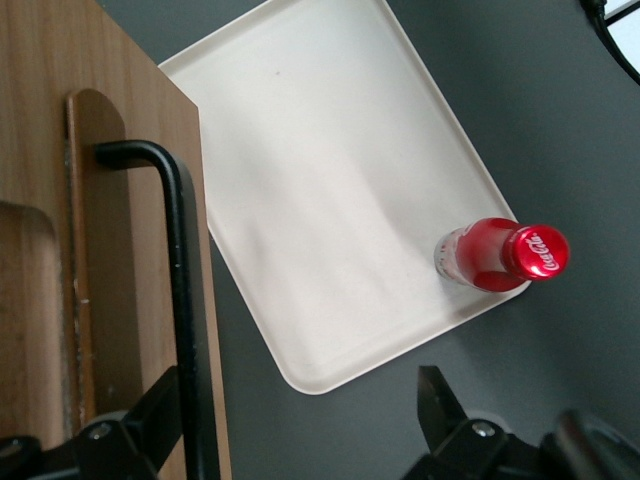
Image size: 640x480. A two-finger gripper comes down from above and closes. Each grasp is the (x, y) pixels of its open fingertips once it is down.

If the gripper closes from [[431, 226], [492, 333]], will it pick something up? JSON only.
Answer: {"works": false, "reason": "misses"}

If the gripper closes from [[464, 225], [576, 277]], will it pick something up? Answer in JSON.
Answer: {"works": true}

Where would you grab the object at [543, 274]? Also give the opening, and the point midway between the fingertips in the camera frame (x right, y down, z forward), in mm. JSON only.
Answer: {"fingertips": [[505, 209], [512, 297]], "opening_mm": 52, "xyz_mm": [108, 8, 226]}

